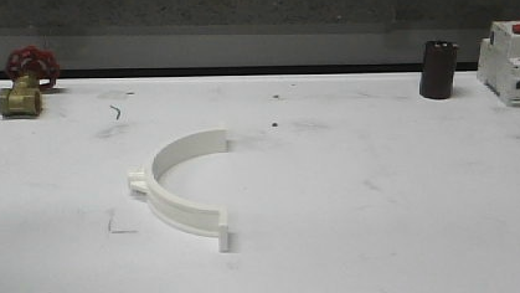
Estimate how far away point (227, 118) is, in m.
0.567
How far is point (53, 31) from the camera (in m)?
0.641
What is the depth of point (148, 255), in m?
0.382
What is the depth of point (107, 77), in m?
0.656
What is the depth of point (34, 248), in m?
0.389
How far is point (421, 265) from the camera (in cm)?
36.9
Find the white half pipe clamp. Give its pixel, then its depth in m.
(186, 216), 0.399 m
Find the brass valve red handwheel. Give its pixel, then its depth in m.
(27, 66), 0.602 m
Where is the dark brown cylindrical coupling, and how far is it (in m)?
(438, 70), 0.577 m
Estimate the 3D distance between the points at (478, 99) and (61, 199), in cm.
40.2
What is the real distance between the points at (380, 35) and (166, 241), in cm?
36.7
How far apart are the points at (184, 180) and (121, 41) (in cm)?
24.4
